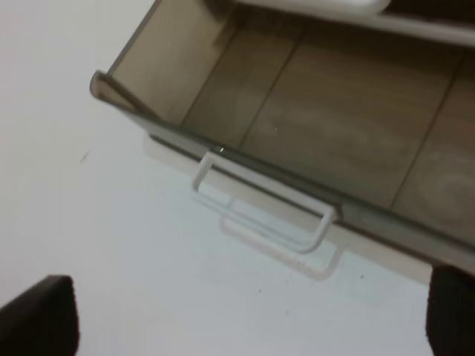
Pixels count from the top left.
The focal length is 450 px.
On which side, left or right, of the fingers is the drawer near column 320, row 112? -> right
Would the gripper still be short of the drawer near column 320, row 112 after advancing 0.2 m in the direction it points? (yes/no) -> yes
